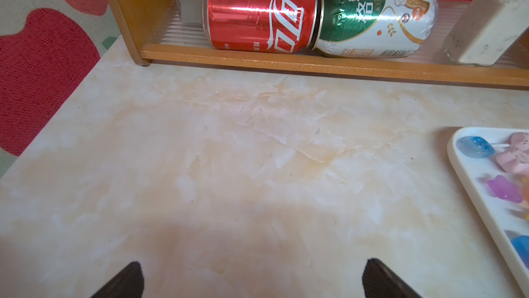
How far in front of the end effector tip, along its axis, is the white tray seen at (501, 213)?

6.5 cm

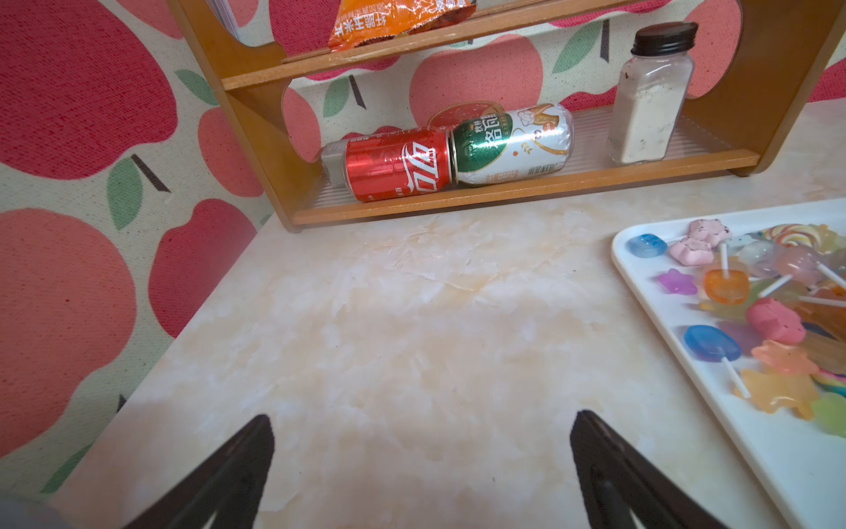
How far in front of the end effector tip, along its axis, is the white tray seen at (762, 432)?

2.8 cm

